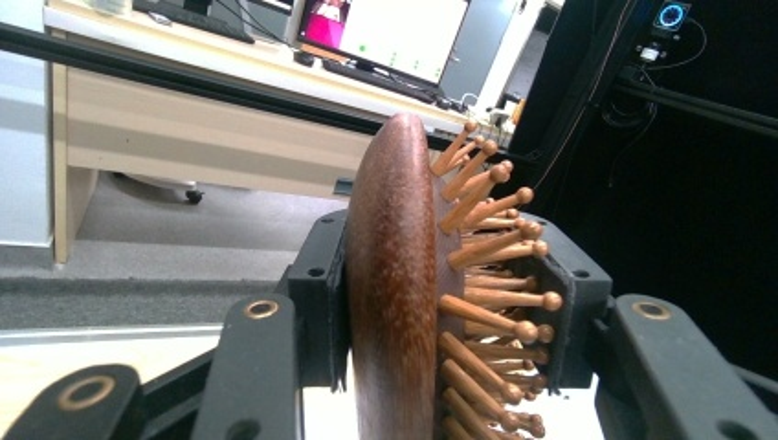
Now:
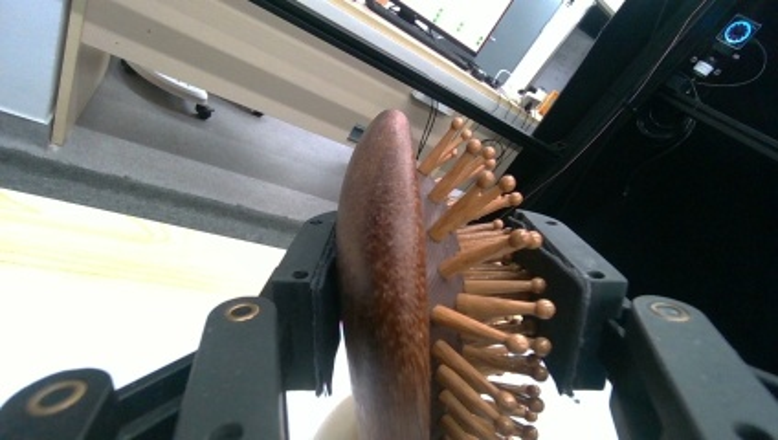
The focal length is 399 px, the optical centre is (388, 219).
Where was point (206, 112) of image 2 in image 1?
[197, 196]
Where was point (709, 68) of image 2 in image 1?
[654, 53]
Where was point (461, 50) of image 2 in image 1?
[423, 85]
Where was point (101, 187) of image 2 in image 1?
[109, 294]
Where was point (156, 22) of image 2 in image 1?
[133, 131]
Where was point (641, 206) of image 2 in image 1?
[629, 194]
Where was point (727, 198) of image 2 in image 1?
[707, 170]
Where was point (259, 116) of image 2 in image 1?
[247, 190]
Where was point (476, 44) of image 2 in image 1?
[435, 76]
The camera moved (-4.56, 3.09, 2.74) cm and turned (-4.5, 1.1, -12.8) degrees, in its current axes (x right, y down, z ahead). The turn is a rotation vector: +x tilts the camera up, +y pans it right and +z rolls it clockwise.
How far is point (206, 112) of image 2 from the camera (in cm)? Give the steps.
Same point in image 1: (197, 196)
Lens distortion: small
With the camera's turn undone = (197, 196) rotated by (4.5, -1.1, 12.8) degrees = (199, 121)
Disparity in y = 121 − 112 = 9 px, too small to triangulate
Depth ≈ 163.5 cm
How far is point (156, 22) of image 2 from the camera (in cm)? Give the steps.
Same point in image 1: (133, 131)
Lens distortion: small
With the camera's turn undone = (133, 131) rotated by (4.5, -1.1, 12.8) degrees = (146, 39)
Disparity in y = 39 − 22 = 17 px
Pixels from centre = 39 − 219 = -180 px
Depth = (focal length × move down − pixels from centre × move ahead) ÷ disparity = (399 × 3.09 − (-180) × 2.74) ÷ 17 = (1232.91 − (-493.2)) ÷ 17 = 1726.11 ÷ 17 = 101.5 cm
